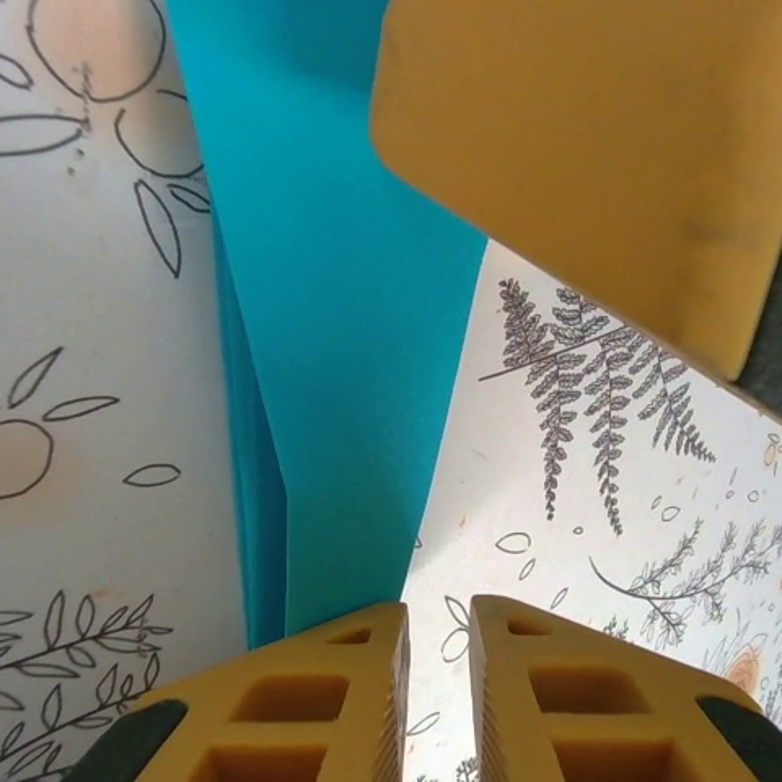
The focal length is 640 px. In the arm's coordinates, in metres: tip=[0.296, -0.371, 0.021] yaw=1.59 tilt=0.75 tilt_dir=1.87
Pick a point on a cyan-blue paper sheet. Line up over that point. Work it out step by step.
Cyan-blue paper sheet: pixel (352, 277)
Where the gripper would land: (399, 603)
Gap right in the picture ≈ -0.006 m
Gap up in the picture ≈ 0.051 m
Picture right, in the arm's axes = (cos(yaw), sin(yaw)) = (cos(1.59), sin(1.59)) = (-0.019, 1.000)
Picture up, in the arm's axes = (-sin(yaw), cos(yaw)) = (-1.000, -0.019)
Move = gap right * picture right + gap up * picture up = -0.006 * (-0.019, 1.000) + 0.051 * (-1.000, -0.019) = (-0.051, -0.007) m
Goal = tip + move = (0.296, -0.371) + (-0.051, -0.007) = (0.245, -0.378) m
Distance to move = sqrt((-0.051)^2 + (-0.007)^2) = 0.051 m
Lined up already (within 0.02 m)? 0.051 >= 0.02, so no
